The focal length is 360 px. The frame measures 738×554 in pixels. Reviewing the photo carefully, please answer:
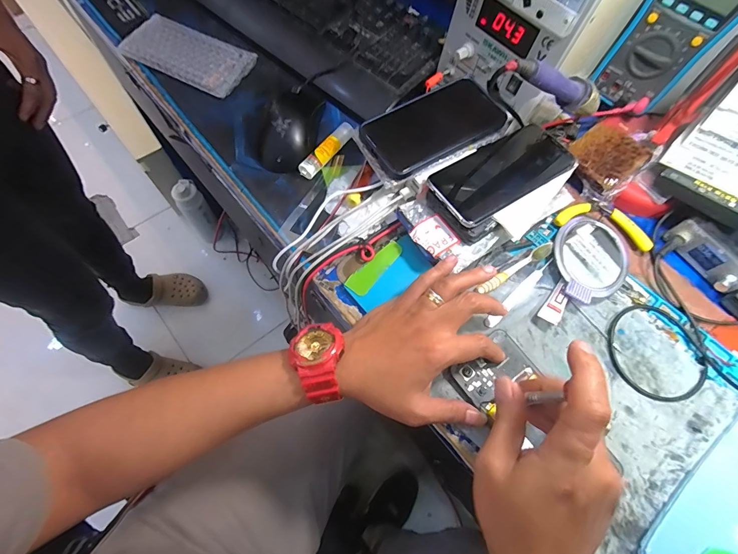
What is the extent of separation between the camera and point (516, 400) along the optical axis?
0.837ft

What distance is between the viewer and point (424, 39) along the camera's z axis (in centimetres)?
49.0

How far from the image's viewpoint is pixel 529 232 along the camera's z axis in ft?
1.353

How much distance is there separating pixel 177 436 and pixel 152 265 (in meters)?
1.171

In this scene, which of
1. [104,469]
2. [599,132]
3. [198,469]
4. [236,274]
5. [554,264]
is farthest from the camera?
[236,274]

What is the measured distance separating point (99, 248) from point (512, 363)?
103.1 cm

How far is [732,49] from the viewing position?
13.90 inches

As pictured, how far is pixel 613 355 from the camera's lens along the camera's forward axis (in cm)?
36.4

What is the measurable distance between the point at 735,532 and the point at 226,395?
17.57 inches

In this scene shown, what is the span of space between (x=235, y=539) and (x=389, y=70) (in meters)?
0.611

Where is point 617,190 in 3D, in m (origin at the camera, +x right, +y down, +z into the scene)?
(0.287, -0.100, 0.417)

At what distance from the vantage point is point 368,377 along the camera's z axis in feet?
1.021

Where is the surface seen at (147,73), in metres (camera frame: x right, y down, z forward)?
(-0.299, -0.275, 0.488)

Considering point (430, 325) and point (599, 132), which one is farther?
point (599, 132)

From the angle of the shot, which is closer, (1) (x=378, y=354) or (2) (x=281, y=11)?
(1) (x=378, y=354)

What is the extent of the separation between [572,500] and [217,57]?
1.953 ft

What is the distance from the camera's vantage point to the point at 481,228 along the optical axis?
35.9 cm

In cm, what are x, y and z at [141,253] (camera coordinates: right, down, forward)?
(-80.2, -8.4, 127.5)

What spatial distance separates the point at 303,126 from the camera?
1.440ft

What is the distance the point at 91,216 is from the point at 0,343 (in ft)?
2.658

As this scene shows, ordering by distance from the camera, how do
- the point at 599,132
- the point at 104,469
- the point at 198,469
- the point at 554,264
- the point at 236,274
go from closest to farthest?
the point at 104,469 < the point at 554,264 < the point at 599,132 < the point at 198,469 < the point at 236,274

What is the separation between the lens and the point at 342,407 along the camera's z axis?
536mm

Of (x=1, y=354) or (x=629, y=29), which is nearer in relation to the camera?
(x=629, y=29)
